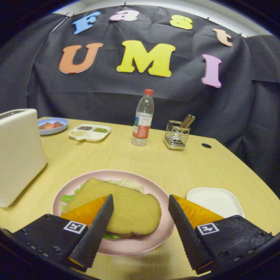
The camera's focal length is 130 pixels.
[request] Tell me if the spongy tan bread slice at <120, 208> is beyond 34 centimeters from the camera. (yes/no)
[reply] No.
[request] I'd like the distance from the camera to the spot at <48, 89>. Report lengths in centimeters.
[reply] 65.3 centimeters.
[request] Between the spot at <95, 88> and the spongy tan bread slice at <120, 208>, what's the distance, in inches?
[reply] 31.1 inches.
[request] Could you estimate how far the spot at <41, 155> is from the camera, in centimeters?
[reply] 23.2 centimeters.
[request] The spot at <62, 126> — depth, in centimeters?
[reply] 48.5 centimeters.
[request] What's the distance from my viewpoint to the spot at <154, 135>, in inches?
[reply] 24.3 inches.
